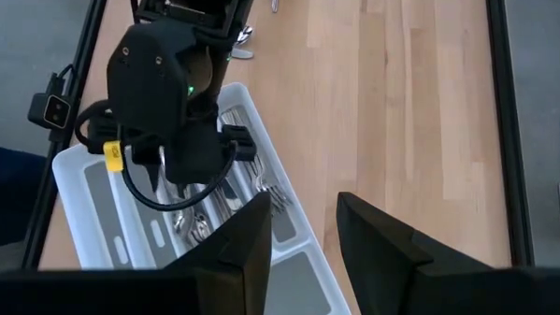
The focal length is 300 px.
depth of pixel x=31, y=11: 1510 mm.
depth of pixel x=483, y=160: 504 mm.
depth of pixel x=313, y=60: 539 mm.
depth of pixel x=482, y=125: 519 mm.
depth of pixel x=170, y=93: 214 mm.
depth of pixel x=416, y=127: 515 mm.
